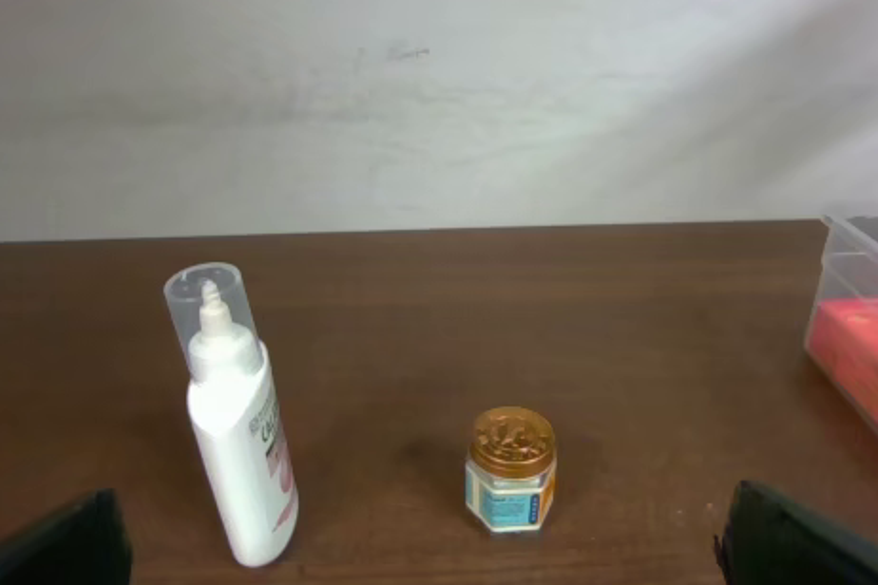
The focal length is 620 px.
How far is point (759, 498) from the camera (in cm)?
8.7
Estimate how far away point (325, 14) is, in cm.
52.7
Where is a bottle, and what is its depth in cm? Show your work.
Position in the image: (232, 399)
Edges: (193, 423), (276, 405)
Apparent size = √((276 − 193)² + (423 − 405)²) = 85 px
Actual size ≈ 3.3 cm
Depth = focal length × actual size ÷ apparent size = 620 × 3.3 ÷ 85 = 24.1 cm
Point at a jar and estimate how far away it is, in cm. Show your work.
Position in the image: (512, 456)
Edges: (511, 407), (511, 530)
Apparent size = 530 − 407 = 123 px
Actual size ≈ 5.9 cm
Depth = focal length × actual size ÷ apparent size = 620 × 5.9 ÷ 123 = 29.7 cm
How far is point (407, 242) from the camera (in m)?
0.605
